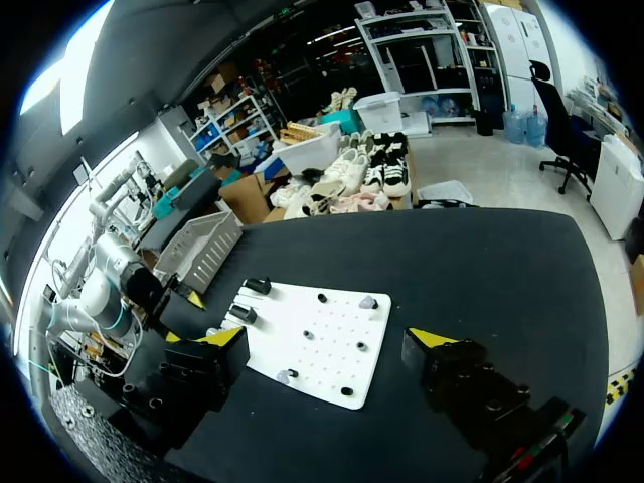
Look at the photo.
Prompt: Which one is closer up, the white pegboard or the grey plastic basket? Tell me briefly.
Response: Looks like the white pegboard.

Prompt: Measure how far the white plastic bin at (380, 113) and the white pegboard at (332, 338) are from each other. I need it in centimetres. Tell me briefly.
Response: Roughly 132.4 centimeters.

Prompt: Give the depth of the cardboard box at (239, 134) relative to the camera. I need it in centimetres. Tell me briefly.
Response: Depth: 328.4 centimeters.

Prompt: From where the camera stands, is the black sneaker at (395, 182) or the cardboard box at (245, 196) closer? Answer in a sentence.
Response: That would be the black sneaker.

